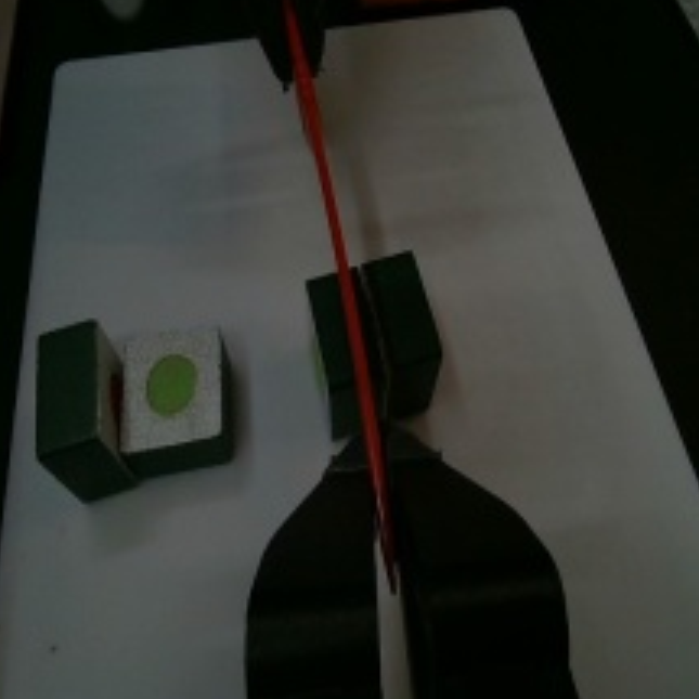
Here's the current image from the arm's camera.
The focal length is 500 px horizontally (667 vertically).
How far does the camera sit from point (658, 177), in cm? -> ~23 centimeters
How far does the camera sit from point (632, 329), in cm? -> ~20 centimeters
How far does the camera sit from point (521, 43), in cm? -> ~27 centimeters
How far does the camera sit from point (95, 408), in cm? -> ~16 centimeters
